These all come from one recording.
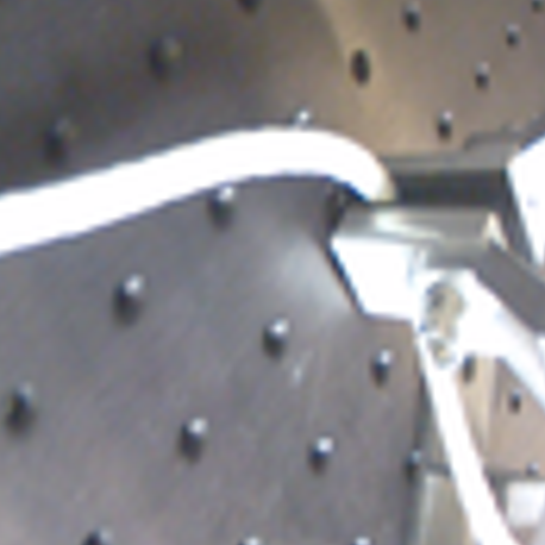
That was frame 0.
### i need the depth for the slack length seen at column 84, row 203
0.101m

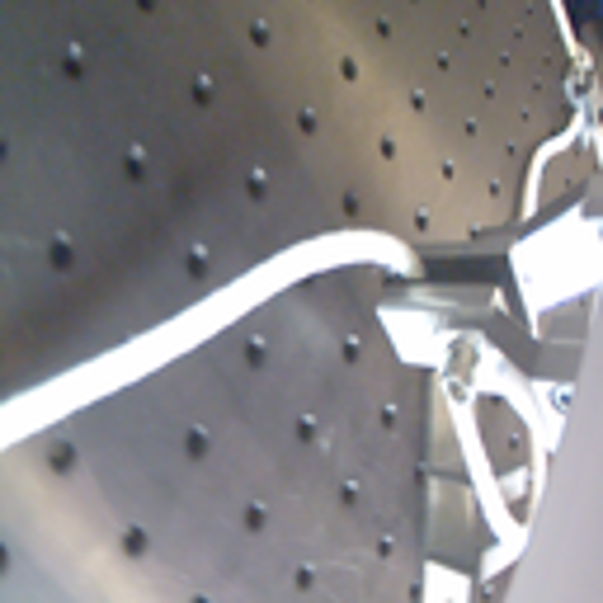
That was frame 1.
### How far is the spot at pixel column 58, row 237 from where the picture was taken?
0.105m

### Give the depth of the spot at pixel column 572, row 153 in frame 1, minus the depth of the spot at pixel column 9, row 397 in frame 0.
0.165m

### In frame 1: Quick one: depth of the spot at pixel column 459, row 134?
0.193m

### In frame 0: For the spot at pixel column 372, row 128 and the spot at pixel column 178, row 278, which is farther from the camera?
the spot at pixel column 372, row 128

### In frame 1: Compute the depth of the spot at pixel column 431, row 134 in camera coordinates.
0.182m

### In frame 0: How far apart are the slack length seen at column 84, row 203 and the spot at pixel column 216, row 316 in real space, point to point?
0.036m

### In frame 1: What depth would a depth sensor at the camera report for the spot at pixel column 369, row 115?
0.163m

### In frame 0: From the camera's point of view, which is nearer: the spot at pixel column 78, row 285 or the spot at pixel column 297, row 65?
the spot at pixel column 78, row 285

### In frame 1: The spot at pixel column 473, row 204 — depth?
0.197m

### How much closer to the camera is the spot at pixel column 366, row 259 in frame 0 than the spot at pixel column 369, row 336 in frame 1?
0.023m

